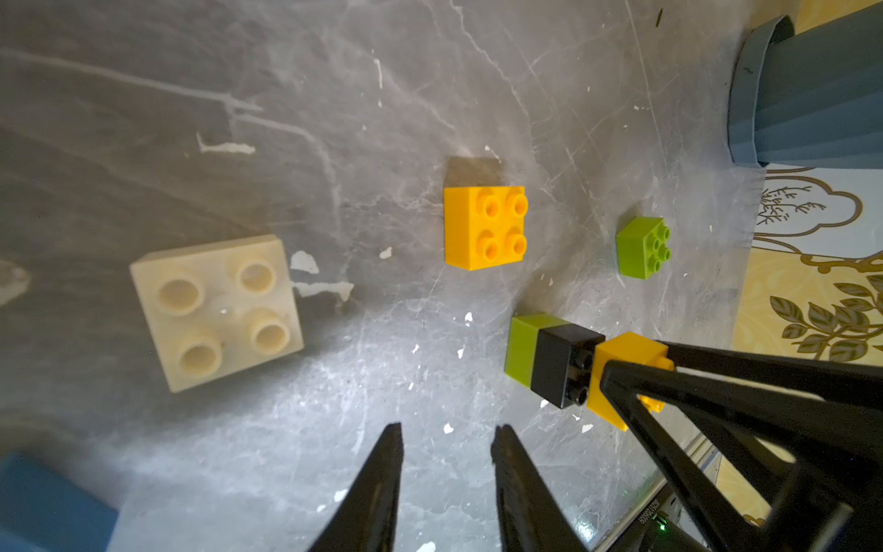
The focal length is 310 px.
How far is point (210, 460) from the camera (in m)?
0.10
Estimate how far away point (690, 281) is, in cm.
32.2
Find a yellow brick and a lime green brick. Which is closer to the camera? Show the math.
Yellow brick: pixel (485, 211), depth ≈ 12.1 cm
Lime green brick: pixel (642, 251), depth ≈ 21.1 cm
Depths: 12.1 < 21.1
Closer: yellow brick
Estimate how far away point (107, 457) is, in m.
0.09
